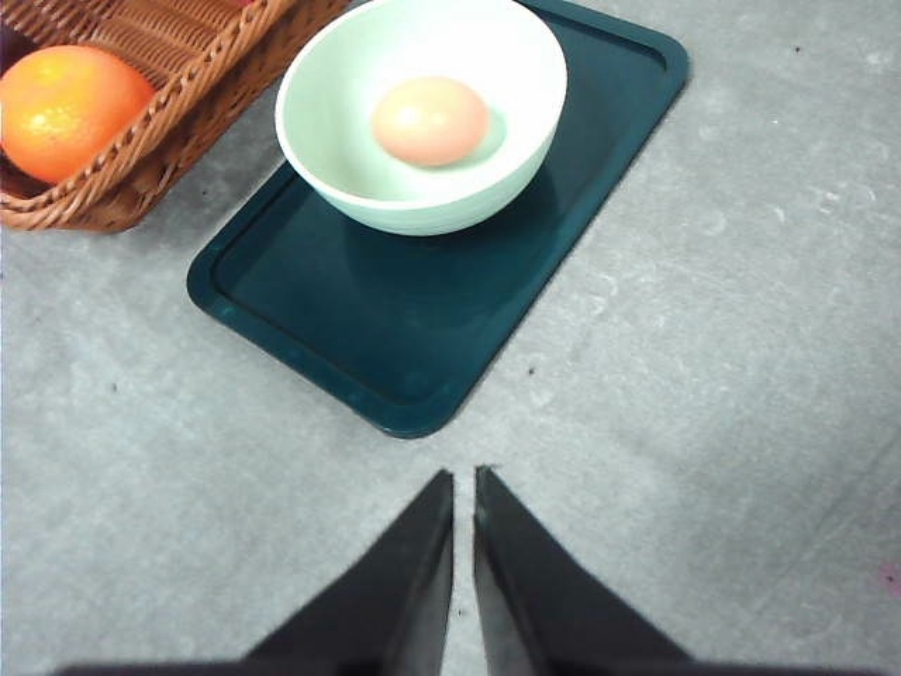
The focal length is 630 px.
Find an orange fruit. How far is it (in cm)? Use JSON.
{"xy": [71, 97], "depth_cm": 30.8}
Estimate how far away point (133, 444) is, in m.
0.304
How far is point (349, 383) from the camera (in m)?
0.295
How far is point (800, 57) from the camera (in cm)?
34.9
